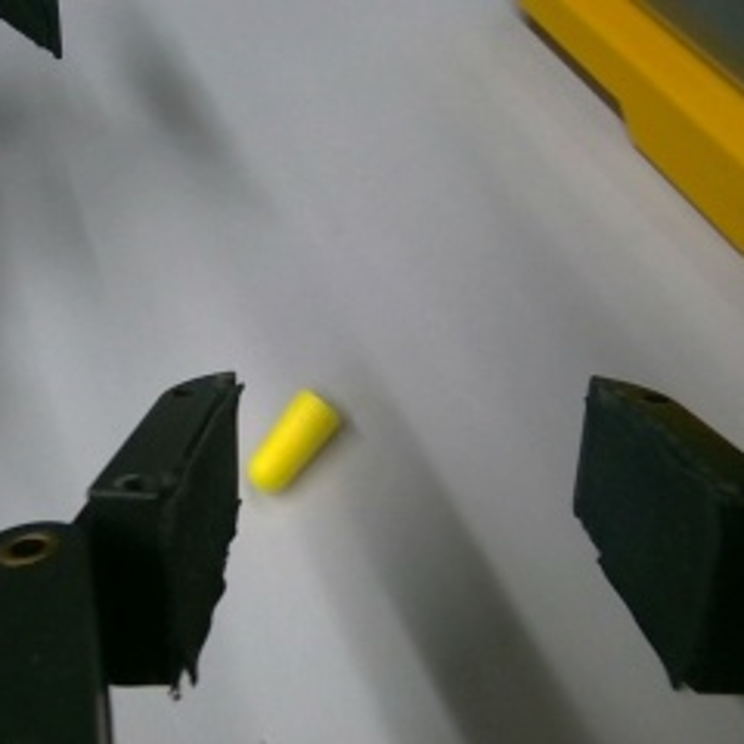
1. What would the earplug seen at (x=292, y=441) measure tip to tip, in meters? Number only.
0.026
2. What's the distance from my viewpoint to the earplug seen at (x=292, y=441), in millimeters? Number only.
156
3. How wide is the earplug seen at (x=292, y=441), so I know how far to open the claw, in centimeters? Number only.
1.2
